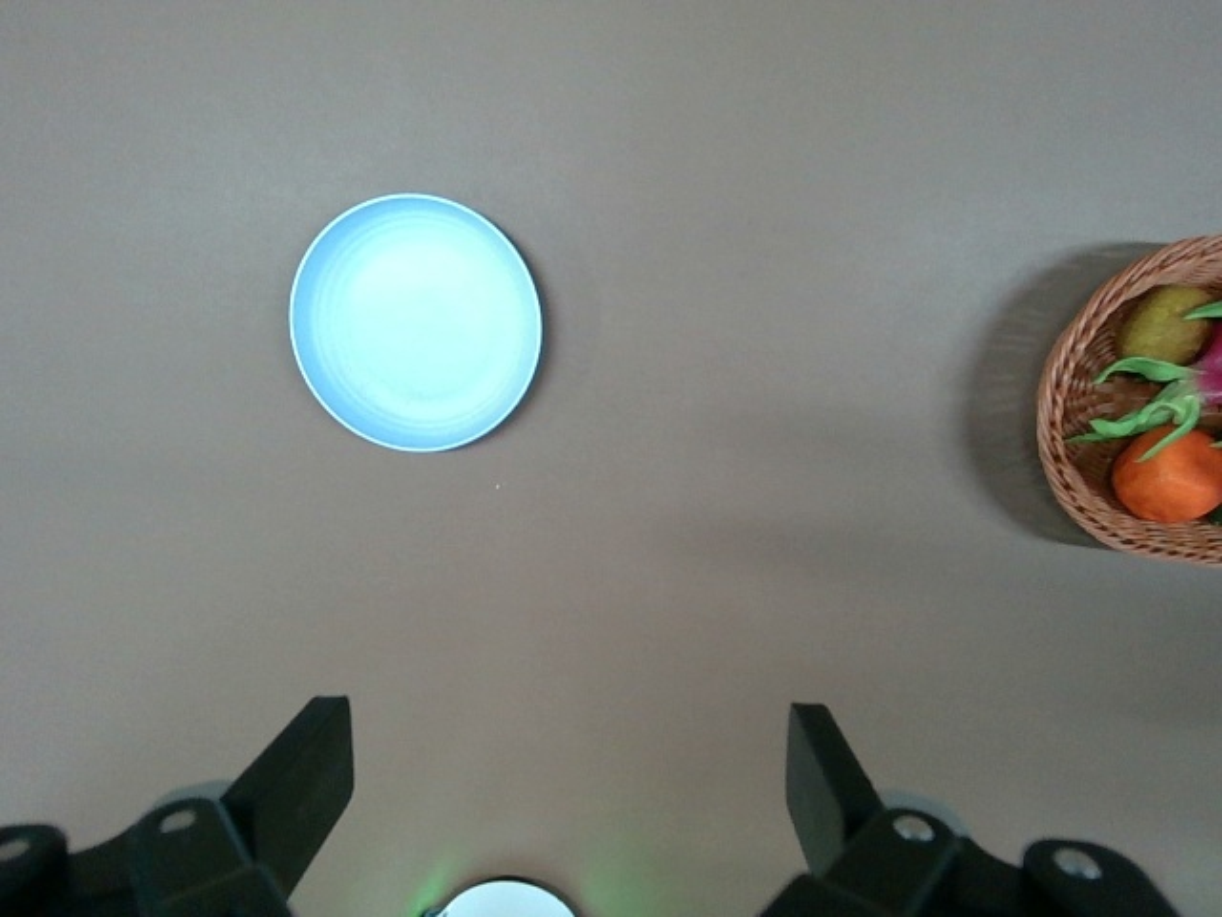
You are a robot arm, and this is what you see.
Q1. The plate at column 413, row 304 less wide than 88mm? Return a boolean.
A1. False

